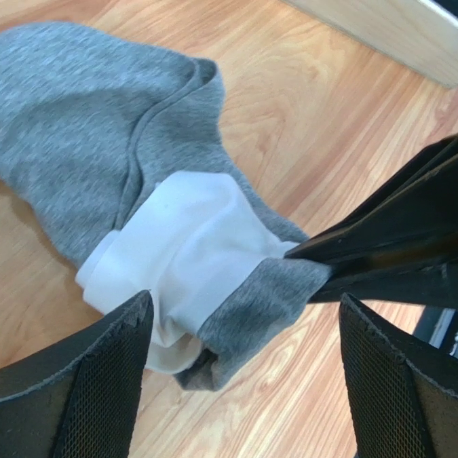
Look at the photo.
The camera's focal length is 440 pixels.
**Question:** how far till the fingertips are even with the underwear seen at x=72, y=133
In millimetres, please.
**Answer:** 65

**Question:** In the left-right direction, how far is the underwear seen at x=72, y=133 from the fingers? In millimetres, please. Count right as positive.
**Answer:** -69

